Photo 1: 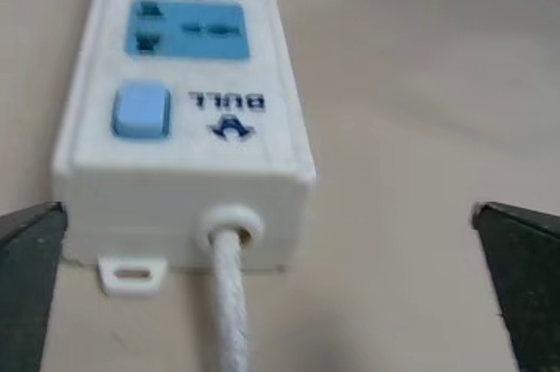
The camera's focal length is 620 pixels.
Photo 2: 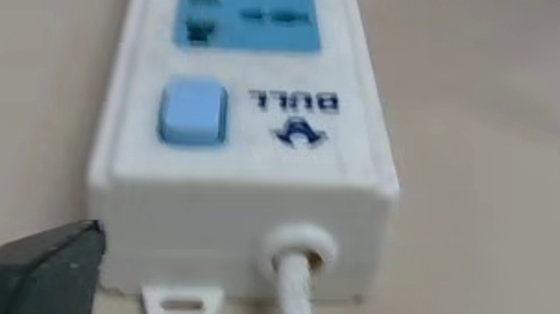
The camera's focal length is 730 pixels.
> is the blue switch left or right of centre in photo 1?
left
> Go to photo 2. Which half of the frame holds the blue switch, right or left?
left
